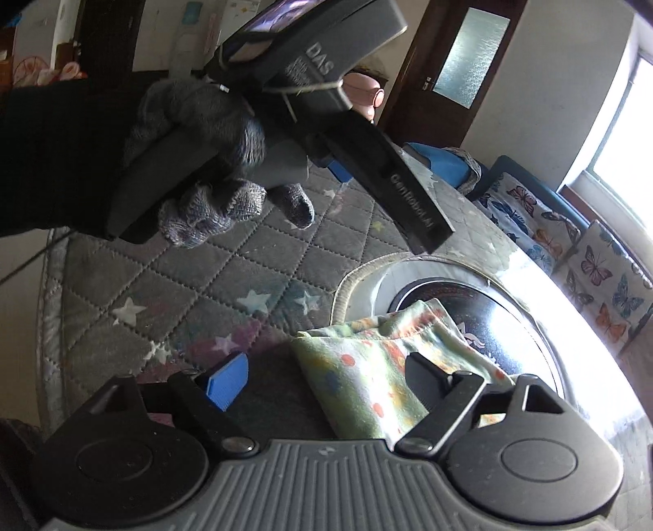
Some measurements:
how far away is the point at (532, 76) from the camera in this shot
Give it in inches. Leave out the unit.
51
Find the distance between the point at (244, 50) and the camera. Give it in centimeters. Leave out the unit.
10
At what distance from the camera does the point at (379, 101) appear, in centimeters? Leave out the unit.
45
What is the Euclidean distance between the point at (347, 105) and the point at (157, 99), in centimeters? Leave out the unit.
9
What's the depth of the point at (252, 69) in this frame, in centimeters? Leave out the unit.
9
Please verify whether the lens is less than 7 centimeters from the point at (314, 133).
no
